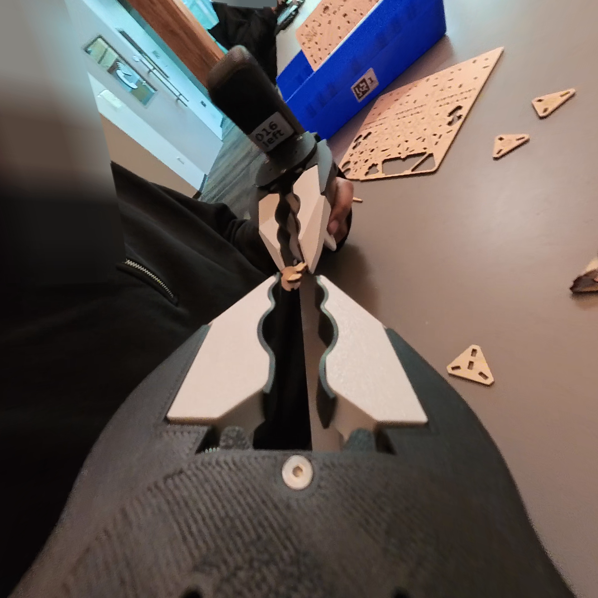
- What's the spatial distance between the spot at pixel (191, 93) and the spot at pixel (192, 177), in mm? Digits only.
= 1862
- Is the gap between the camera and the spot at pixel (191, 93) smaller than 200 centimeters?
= No
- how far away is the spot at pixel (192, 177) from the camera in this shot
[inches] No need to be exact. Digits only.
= 156
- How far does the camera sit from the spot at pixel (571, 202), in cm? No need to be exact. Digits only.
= 19
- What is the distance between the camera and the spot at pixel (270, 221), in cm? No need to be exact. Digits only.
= 22
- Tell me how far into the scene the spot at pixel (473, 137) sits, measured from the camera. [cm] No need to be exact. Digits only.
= 28
